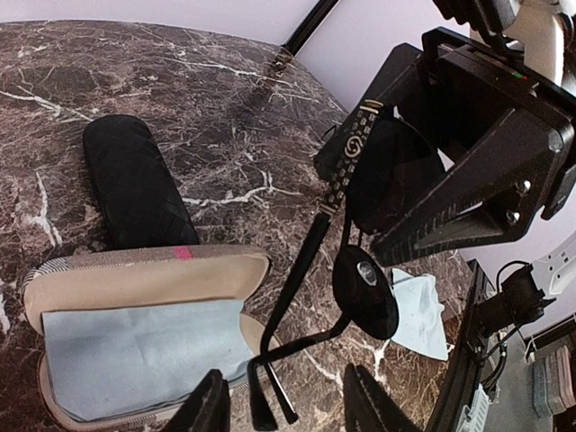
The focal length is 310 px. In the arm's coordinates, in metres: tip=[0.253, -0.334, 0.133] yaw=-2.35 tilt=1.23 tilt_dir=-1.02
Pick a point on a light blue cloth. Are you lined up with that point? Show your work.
Light blue cloth: at (121, 362)
Where the gripper would land if lowered vertically: (181, 407)
Offset right in the image ≈ -0.045 m
Offset up in the image ≈ 0.017 m
Image right, in the arm's axes = (cos(yaw), sin(yaw)) = (cos(-2.35), sin(-2.35)) = (-0.703, -0.711)
Image up, in the arm's axes = (-sin(yaw), cos(yaw)) = (0.711, -0.703)
Move = offset right · image right + offset up · image up = -0.045 · (-0.703, -0.711) + 0.017 · (0.711, -0.703) = (0.044, 0.020) m
New position = tip + move = (0.253, -0.334) + (0.044, 0.020) = (0.297, -0.314) m
Length of the move = √(0.044² + 0.020²) = 0.048 m
Lined up (within 0.02 m)? 0.048 ≥ 0.02, so no
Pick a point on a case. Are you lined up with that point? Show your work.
Case: at (135, 278)
Where the gripper would land if lowered vertically: (181, 407)
Offset right in the image ≈ -0.051 m
Offset up in the image ≈ 0.055 m
Image right, in the arm's axes = (cos(yaw), sin(yaw)) = (cos(-2.35), sin(-2.35)) = (-0.703, -0.711)
Image up, in the arm's axes = (-sin(yaw), cos(yaw)) = (0.711, -0.703)
Move = offset right · image right + offset up · image up = -0.051 · (-0.703, -0.711) + 0.055 · (0.711, -0.703) = (0.075, -0.002) m
New position = tip + move = (0.253, -0.334) + (0.075, -0.002) = (0.328, -0.336) m
Length of the move = √(0.075² + (-0.002)²) = 0.075 m
Lined up (within 0.02 m)? 0.075 ≥ 0.02, so no
